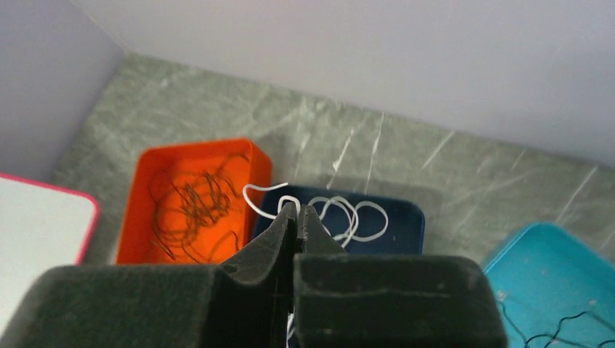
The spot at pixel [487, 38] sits ten inches from the camera.
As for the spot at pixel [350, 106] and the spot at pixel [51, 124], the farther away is the spot at pixel [51, 124].
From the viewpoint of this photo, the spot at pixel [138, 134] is twenty-one inches away.
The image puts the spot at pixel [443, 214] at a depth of fourteen inches.
